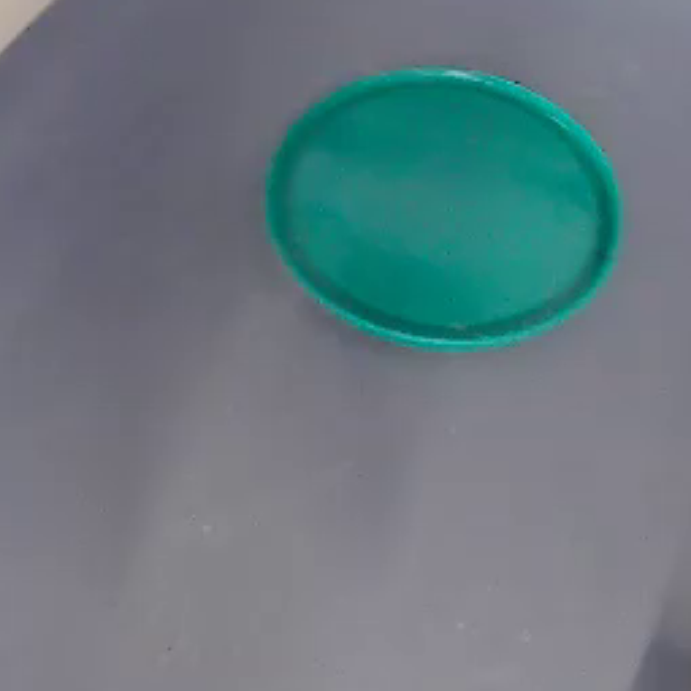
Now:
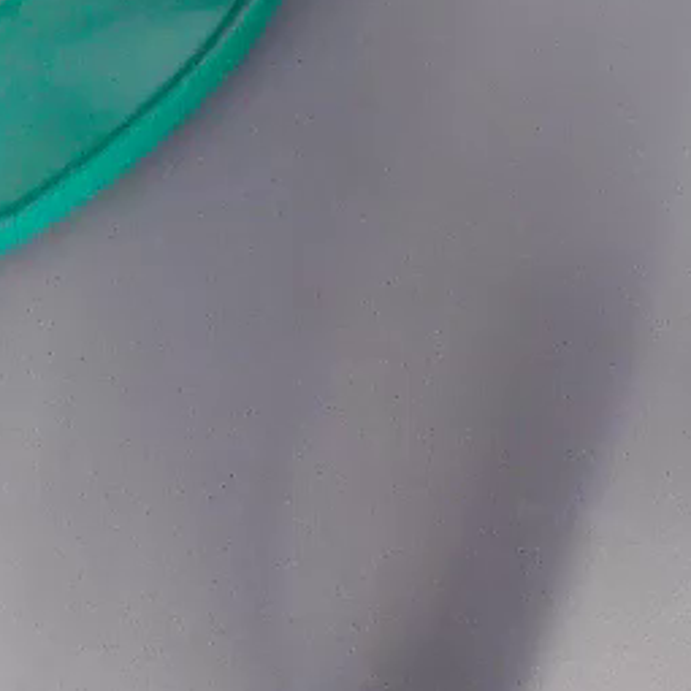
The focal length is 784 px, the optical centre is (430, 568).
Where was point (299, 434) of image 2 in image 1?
[639, 497]
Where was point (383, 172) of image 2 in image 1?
[670, 373]
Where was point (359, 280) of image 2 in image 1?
[663, 428]
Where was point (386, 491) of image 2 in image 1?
[673, 526]
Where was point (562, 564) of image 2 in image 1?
out of view
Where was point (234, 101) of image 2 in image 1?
[594, 307]
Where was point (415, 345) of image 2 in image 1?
[685, 462]
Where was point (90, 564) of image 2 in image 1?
[528, 552]
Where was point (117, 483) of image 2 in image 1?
[548, 510]
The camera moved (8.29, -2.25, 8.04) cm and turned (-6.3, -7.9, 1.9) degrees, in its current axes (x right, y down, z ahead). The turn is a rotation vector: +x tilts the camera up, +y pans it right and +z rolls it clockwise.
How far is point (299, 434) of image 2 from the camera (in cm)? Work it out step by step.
Match in image 1: (639, 497)
Lens distortion: too large to triangulate
Depth: about 7.9 cm
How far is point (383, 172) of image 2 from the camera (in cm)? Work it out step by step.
Match in image 1: (670, 373)
Lens distortion: too large to triangulate
Depth: about 7.4 cm
